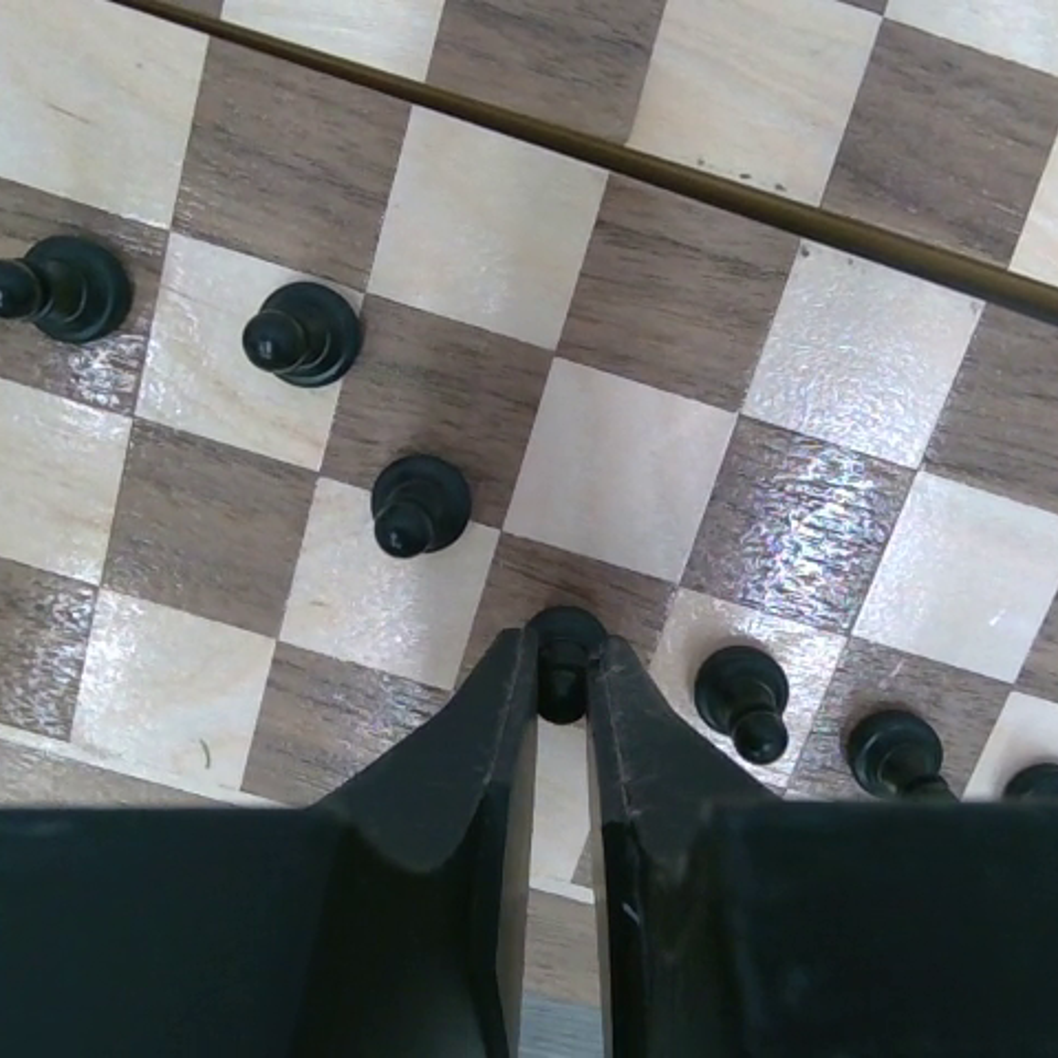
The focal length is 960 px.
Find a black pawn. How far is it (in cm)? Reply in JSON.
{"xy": [60, 287], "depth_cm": 13.4}
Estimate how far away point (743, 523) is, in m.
0.155
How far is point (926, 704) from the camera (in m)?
0.164
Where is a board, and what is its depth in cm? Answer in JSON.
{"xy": [1045, 545], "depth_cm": 15.7}
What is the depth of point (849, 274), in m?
0.145
